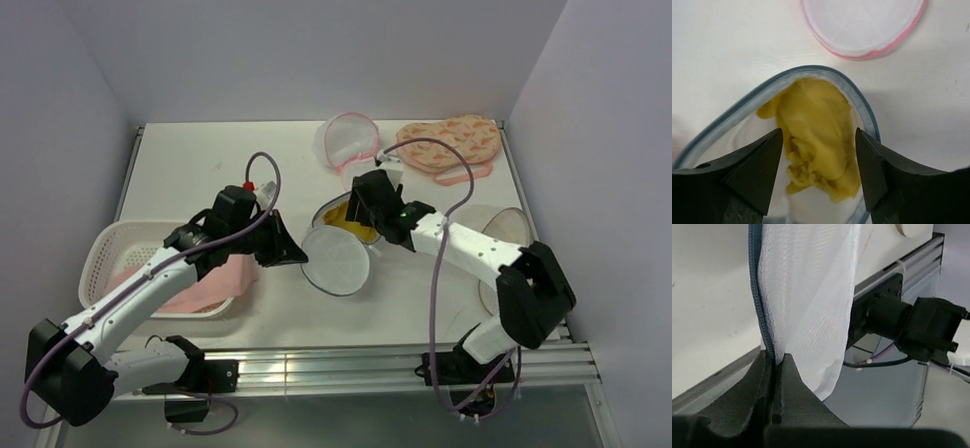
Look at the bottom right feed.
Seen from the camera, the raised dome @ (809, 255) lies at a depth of 15.3 cm.
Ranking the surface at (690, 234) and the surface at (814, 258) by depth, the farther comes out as the surface at (690, 234).
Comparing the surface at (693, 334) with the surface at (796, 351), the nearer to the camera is the surface at (796, 351).
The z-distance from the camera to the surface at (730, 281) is 32.9 cm.
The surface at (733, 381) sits 38.2 cm from the camera.
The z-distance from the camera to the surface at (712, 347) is 34.1 cm.
